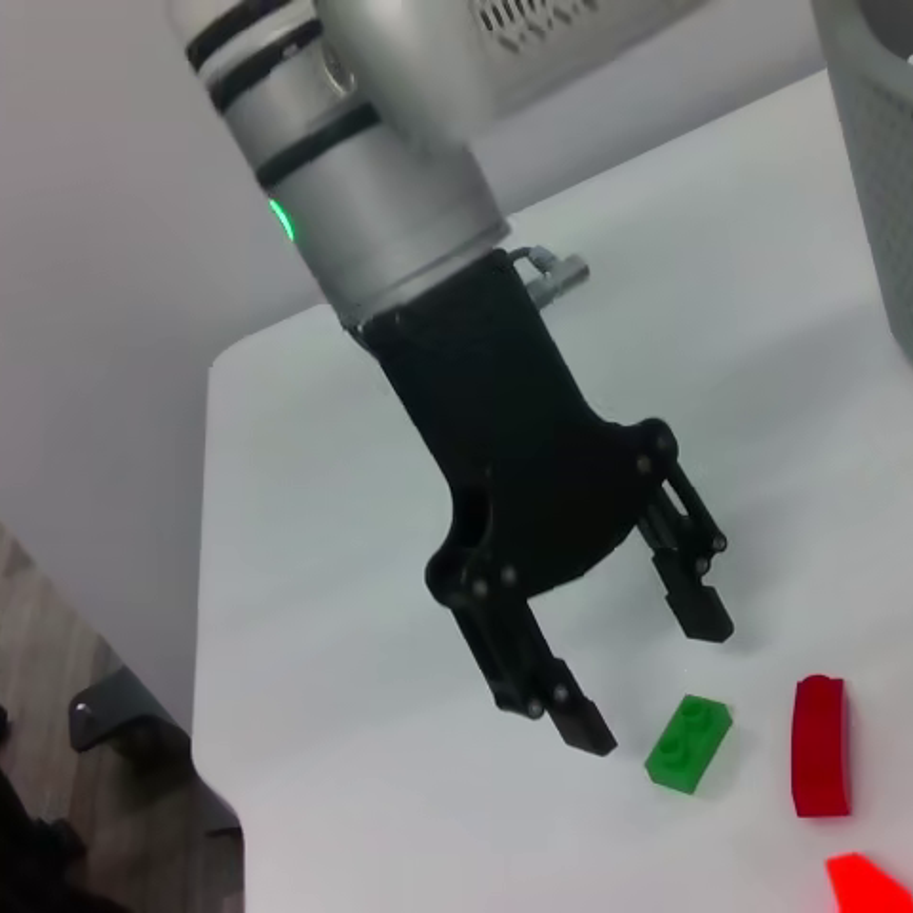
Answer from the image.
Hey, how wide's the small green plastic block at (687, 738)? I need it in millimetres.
18 millimetres
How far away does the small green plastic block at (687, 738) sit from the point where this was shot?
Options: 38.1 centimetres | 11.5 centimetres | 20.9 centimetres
38.1 centimetres
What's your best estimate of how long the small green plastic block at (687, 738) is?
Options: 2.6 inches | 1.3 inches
1.3 inches
